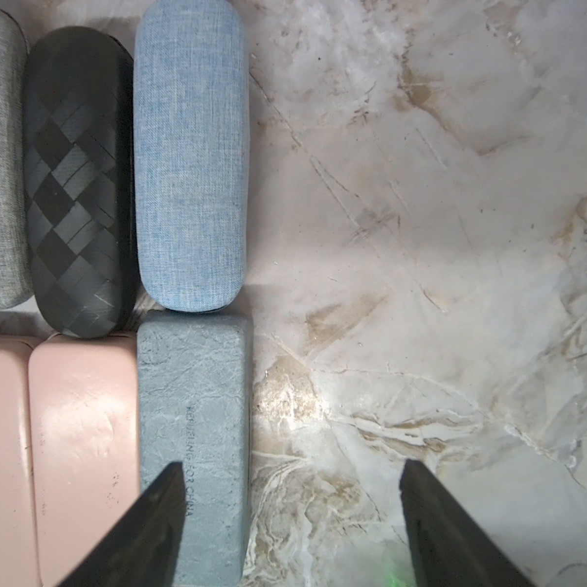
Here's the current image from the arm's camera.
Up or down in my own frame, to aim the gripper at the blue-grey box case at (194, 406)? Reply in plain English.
In the gripper's frame, the vertical direction toward the blue-grey box case at (194, 406) is down.
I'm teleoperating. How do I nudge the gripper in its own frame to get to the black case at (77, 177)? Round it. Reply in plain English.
Seen from the gripper's frame, the fingertips reach the black case at (77, 177) by moving 0.12m to the left, 0.06m up and 0.12m forward.
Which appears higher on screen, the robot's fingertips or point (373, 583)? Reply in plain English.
The robot's fingertips are higher in the image.
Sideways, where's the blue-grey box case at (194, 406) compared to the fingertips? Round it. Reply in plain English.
I need to move sideways to line up with the blue-grey box case at (194, 406), and the move is 0.06m to the left.
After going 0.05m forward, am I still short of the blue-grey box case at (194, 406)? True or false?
true
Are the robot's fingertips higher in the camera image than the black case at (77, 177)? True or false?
False.
